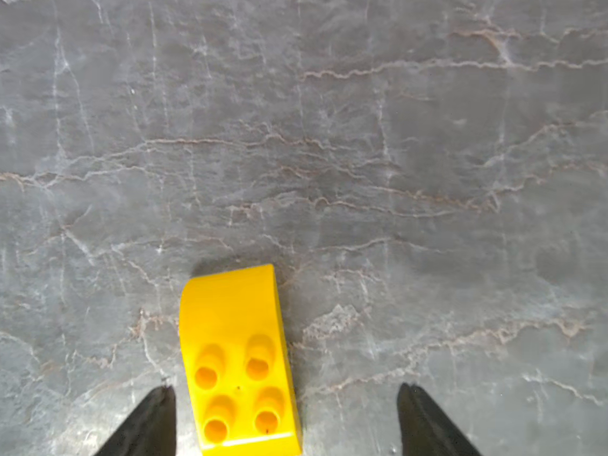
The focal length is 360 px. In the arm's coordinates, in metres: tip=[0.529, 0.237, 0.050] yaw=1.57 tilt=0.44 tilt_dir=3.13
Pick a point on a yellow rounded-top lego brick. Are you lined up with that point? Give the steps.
Yellow rounded-top lego brick: pixel (237, 363)
Going straight down, the gripper lands at: (290, 371)
Error right in the image ≈ -0.017 m
Error up in the image ≈ 0.002 m
Image right, in the arm's axes = (cos(yaw), sin(yaw)) = (cos(1.57), sin(1.57)) = (0.001, 1.000)
Image up, in the arm's axes = (-sin(yaw), cos(yaw)) = (-1.000, 0.001)
Move = error right × image right + error up × image up = -0.017 × (0.001, 1.000) + 0.002 × (-1.000, 0.001) = (-0.002, -0.017) m
New position = tip + move = (0.529, 0.237) + (-0.002, -0.017) = (0.527, 0.220) m
Length of the move = √((-0.002)² + (-0.017)²) = 0.017 m
Lined up (within 0.02 m)? 0.017 < 0.02, so yes
